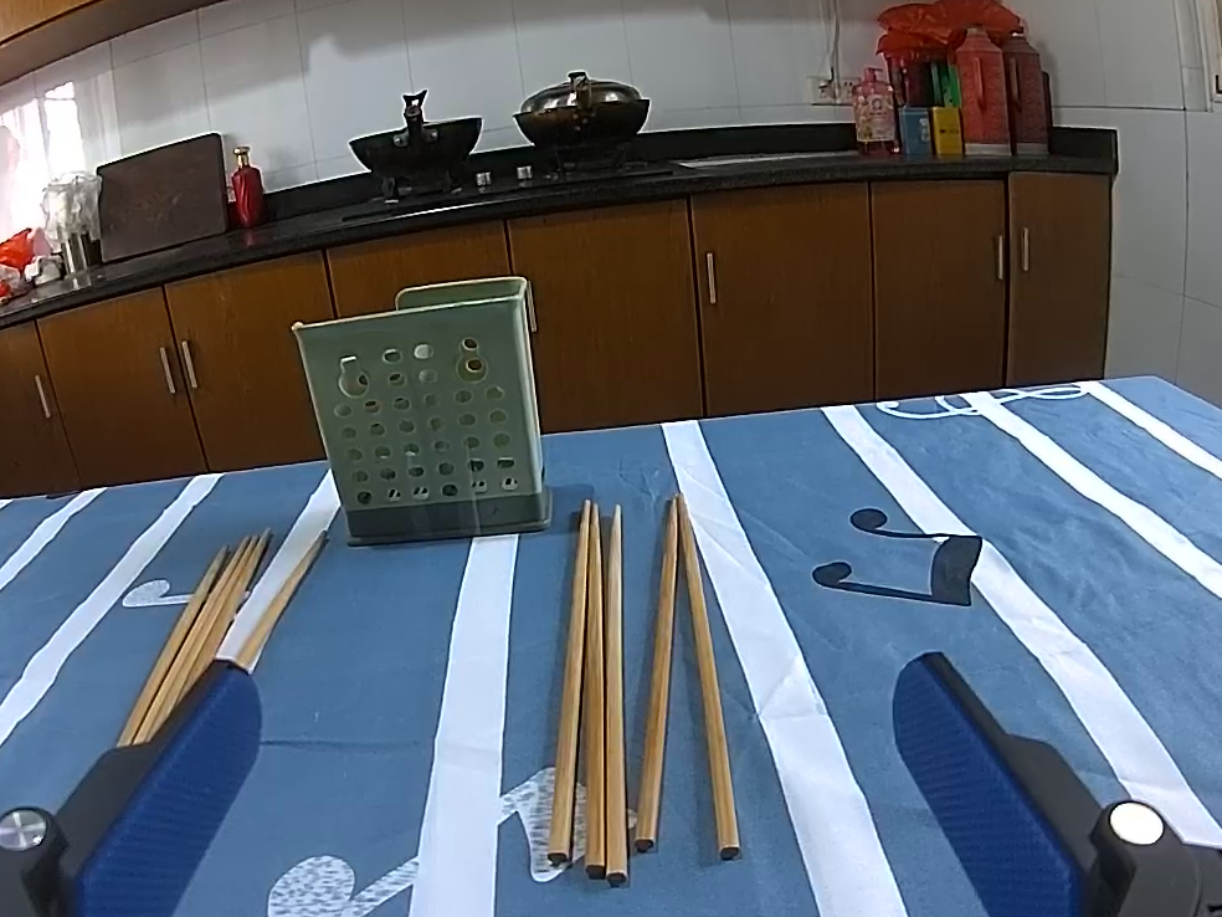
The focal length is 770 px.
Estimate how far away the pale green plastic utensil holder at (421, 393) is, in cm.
45.2
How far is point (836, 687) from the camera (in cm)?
29.4
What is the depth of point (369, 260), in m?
1.461
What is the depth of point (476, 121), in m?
1.604
